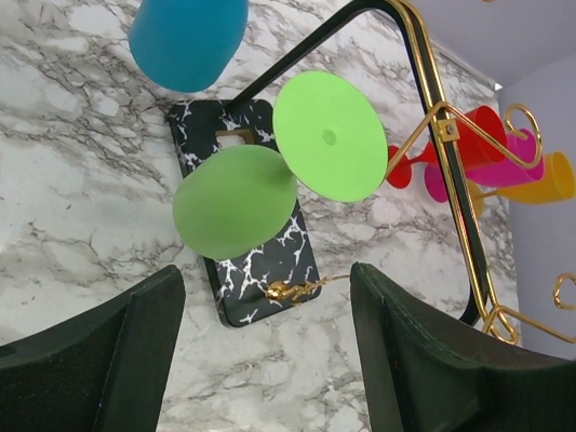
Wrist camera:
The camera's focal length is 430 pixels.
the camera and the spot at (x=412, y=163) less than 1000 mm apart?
Yes.
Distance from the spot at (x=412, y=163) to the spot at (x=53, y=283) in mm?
539 mm.
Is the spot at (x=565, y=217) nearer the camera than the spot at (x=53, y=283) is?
No.
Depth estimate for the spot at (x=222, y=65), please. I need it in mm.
349 mm.
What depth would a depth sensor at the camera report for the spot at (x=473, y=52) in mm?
909 mm.
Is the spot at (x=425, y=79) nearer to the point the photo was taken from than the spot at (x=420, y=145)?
Yes.
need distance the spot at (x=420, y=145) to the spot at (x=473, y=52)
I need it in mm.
317 mm.
